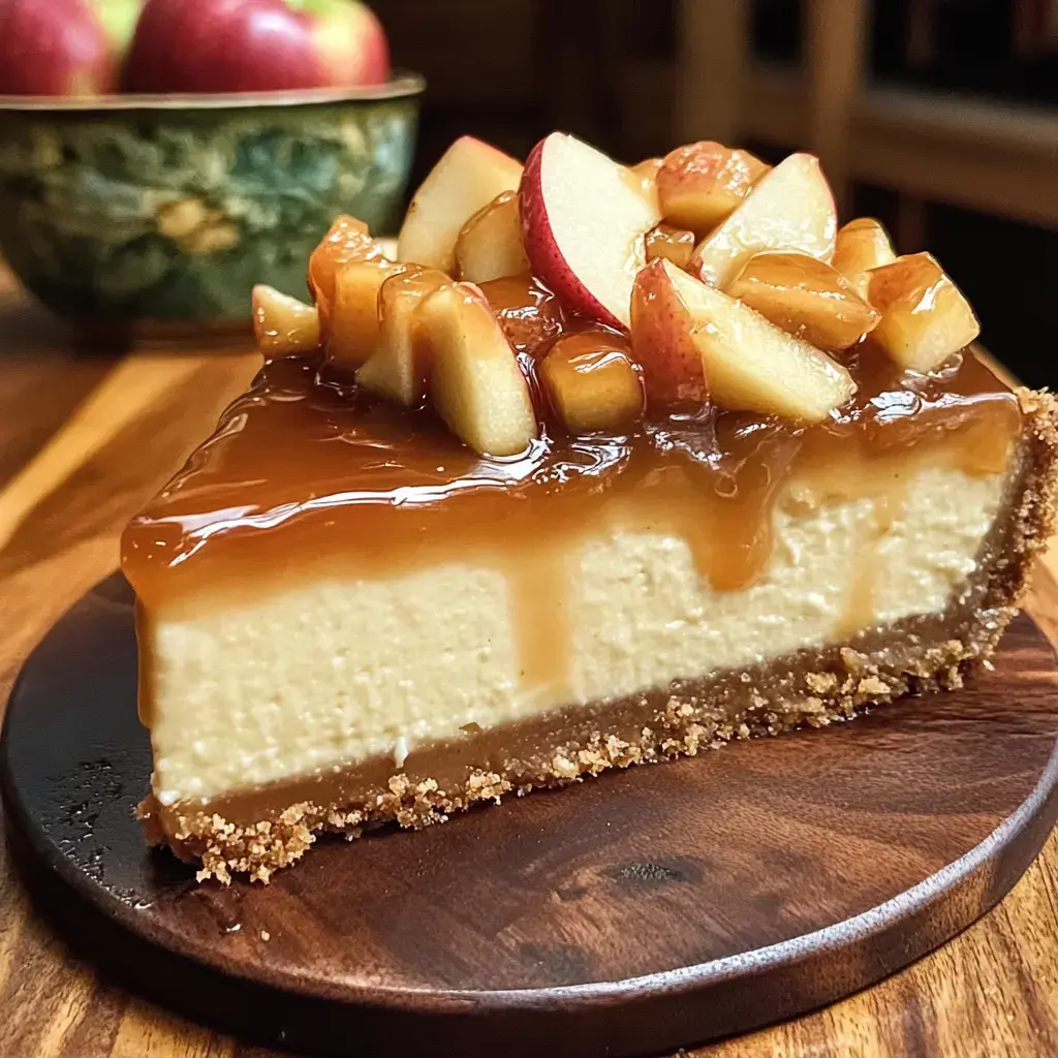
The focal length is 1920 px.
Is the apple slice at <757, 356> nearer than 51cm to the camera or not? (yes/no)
yes
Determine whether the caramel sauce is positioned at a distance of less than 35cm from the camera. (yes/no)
yes
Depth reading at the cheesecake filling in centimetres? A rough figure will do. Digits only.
23
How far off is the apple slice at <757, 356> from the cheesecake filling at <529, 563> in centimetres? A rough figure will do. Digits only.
4
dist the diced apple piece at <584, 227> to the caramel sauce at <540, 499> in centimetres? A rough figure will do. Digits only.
4
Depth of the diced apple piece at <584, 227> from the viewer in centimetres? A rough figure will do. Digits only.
24
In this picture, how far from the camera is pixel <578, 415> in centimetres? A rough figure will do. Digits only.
23
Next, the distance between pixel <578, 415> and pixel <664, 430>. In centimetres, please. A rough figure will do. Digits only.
1
